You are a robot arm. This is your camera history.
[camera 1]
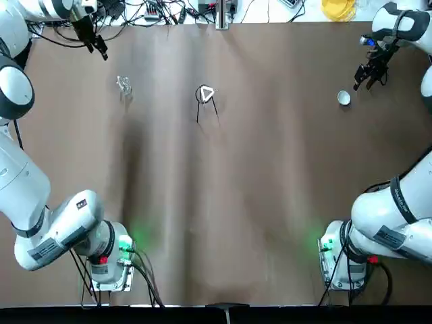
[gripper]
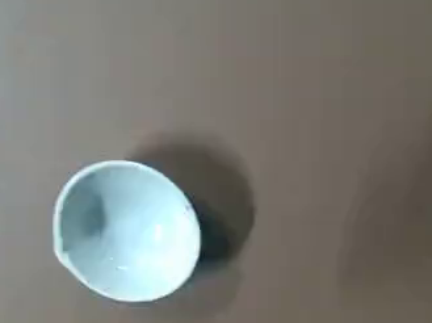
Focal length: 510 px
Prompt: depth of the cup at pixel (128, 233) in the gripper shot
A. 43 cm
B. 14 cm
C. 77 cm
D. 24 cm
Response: D. 24 cm

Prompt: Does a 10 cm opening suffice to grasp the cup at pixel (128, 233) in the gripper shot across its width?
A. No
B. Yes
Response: B. Yes

